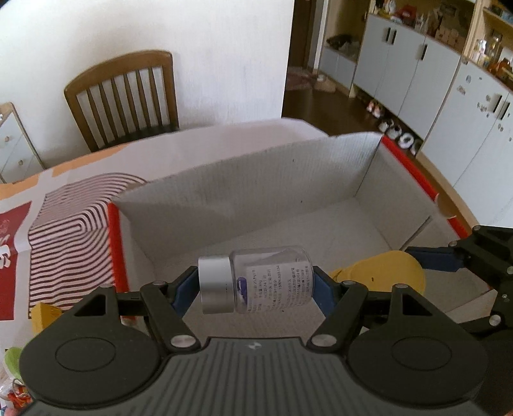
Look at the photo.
I'm curious how long the jar at (259, 279) is.
A) 13 cm
B) 6 cm
C) 28 cm
D) 3 cm
B
For a two-finger grasp, how wide is the silver cap? No need to be exact.
2 cm.
Which of the red-striped cloth or the jar at (259, 279) is the shorter distance from the camera?
A) the red-striped cloth
B) the jar
B
What is the distance between the red-striped cloth at (68, 234) and the silver cap at (214, 269), measured point to point?
A) 14 cm
B) 48 cm
C) 88 cm
D) 26 cm
D
